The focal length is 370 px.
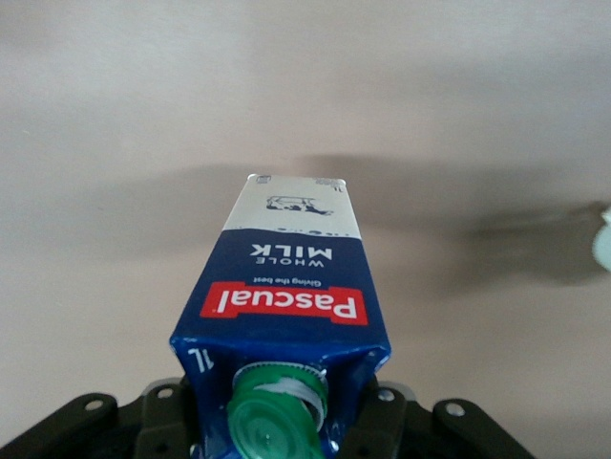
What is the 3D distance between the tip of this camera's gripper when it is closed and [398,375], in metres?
0.402

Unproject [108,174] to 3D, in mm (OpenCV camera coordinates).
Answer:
(-216, -64, 398)

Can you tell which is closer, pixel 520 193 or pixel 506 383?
pixel 520 193

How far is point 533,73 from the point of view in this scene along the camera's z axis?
0.352 metres

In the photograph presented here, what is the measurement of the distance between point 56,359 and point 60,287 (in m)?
0.125

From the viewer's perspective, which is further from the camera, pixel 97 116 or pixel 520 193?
pixel 520 193

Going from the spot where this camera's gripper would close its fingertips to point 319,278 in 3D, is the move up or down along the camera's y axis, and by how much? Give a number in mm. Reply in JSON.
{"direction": "up", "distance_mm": 46}

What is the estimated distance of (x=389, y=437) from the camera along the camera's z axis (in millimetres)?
89

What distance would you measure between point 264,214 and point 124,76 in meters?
0.275

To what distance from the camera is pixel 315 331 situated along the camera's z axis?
0.112 metres

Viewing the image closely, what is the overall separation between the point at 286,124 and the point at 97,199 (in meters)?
0.227

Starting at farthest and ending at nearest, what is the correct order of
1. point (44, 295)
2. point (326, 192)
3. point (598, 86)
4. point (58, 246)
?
point (44, 295) → point (58, 246) → point (598, 86) → point (326, 192)

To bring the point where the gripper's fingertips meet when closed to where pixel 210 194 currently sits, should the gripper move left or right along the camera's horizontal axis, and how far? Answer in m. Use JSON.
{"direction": "left", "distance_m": 0.097}

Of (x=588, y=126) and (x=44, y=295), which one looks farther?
(x=44, y=295)

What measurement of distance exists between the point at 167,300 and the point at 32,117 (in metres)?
0.246

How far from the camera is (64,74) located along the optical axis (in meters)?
0.356

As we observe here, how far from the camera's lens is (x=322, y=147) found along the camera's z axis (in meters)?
0.384

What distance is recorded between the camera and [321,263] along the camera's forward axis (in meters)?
0.145

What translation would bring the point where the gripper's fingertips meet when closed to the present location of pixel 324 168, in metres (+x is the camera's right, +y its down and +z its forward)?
(0.027, -0.131, 0.229)

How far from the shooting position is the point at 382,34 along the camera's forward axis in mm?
339

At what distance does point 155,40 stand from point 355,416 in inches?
14.36

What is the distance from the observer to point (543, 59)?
0.347m

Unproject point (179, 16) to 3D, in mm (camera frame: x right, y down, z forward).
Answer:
(-117, -198, 334)

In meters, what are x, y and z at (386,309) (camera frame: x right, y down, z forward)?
(0.099, 0.096, 0.470)

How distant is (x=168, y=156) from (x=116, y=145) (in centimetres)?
5.4

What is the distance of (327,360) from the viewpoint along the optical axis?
0.356ft

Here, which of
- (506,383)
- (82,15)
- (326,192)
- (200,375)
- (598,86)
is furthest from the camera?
(506,383)
